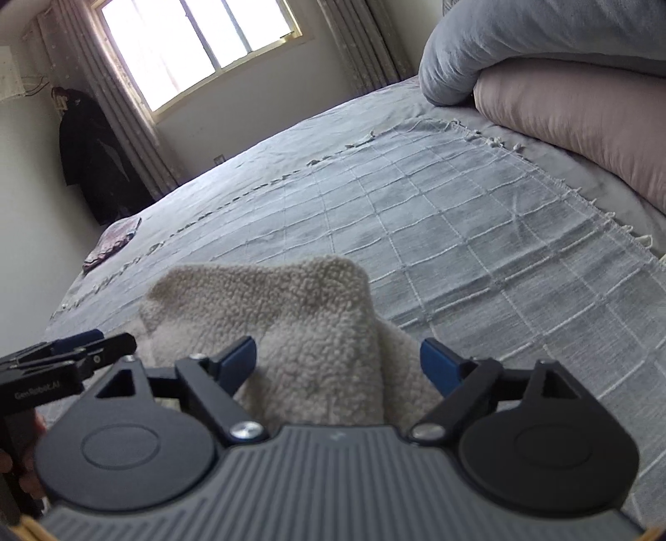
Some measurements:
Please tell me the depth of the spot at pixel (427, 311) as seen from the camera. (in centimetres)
25.7 cm.
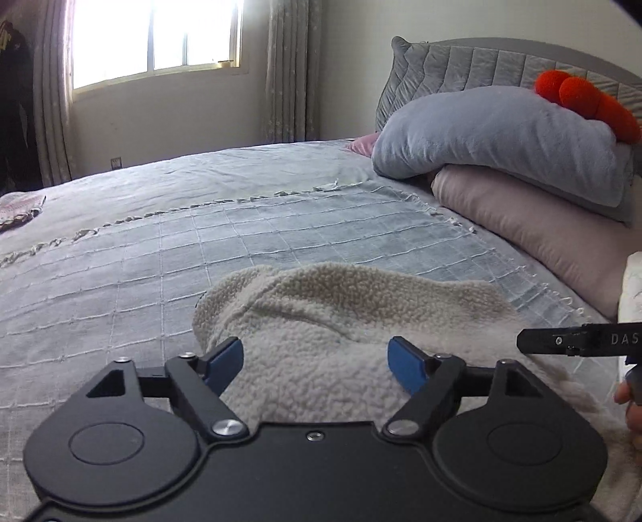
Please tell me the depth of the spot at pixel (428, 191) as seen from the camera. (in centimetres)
79.0 cm.
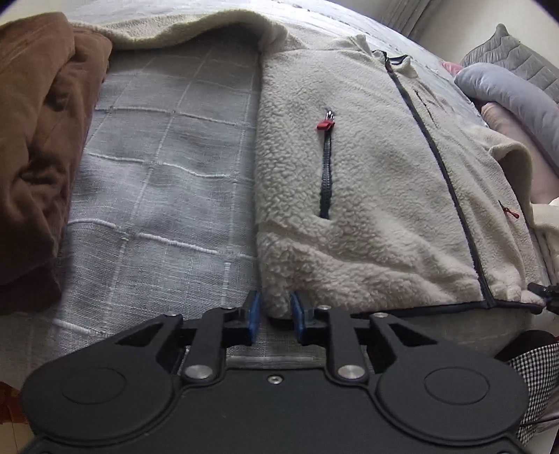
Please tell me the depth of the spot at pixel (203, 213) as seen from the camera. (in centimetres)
17.8 cm.
